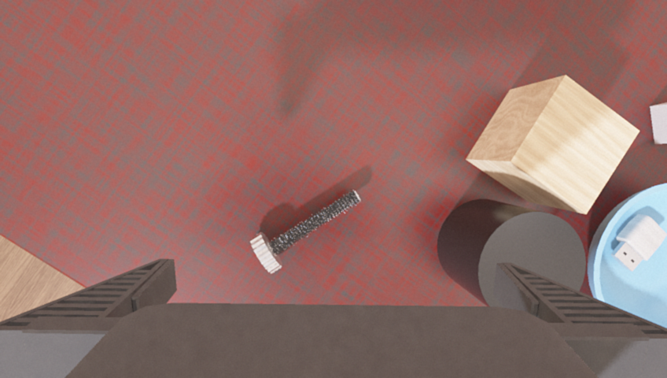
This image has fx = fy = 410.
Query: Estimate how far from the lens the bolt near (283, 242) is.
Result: 19.1 centimetres
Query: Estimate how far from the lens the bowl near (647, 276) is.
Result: 22.5 centimetres
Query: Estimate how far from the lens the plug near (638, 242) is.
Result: 21.1 centimetres
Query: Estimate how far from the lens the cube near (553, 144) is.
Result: 17.0 centimetres
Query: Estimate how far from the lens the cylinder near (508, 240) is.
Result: 16.8 centimetres
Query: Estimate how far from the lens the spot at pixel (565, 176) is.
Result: 17.2 centimetres
